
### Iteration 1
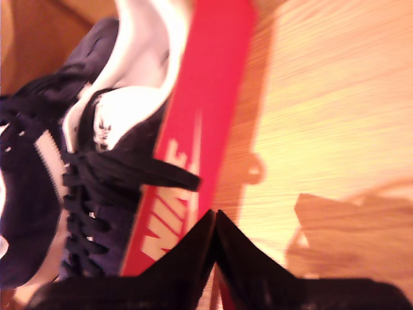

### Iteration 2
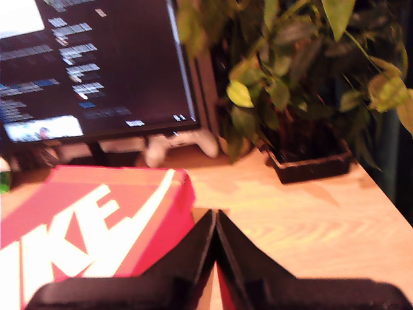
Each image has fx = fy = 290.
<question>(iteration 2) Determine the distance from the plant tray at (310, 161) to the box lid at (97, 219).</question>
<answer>I get 13.3 in.</answer>
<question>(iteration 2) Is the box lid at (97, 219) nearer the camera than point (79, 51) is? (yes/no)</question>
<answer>Yes</answer>
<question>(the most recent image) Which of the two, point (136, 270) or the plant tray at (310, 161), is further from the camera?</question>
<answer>The plant tray at (310, 161), it's more distant.</answer>
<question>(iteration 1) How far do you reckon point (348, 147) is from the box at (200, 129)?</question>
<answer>Around 3.9 in, point to point.</answer>
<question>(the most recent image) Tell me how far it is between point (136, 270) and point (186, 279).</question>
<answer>Close to 9.3 in.</answer>
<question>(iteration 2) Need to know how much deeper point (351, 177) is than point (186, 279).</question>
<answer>The gap is 16.9 in.</answer>
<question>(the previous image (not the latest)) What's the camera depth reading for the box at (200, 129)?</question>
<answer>Roughly 8.0 in from the viewpoint.</answer>
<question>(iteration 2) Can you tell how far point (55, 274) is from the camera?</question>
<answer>I'd estimate 11.2 in.</answer>
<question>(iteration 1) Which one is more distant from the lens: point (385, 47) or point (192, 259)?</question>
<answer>I think point (385, 47).</answer>
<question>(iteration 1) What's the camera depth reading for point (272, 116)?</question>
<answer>Approximately 8.9 in.</answer>
